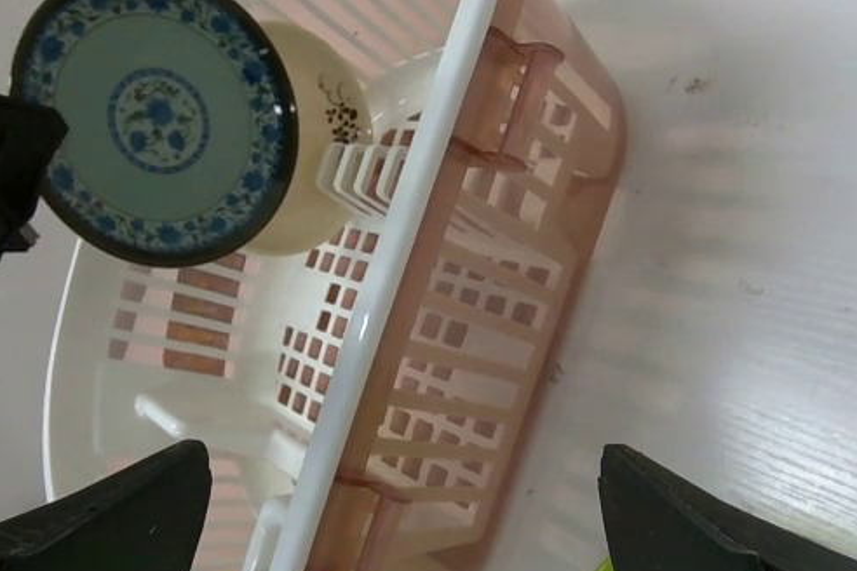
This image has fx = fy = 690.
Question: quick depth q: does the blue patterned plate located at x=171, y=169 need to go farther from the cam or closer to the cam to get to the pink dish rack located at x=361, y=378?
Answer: Closer

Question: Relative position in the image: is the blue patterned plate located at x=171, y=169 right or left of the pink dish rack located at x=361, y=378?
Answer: Left

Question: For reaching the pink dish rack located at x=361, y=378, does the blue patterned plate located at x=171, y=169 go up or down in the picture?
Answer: Down

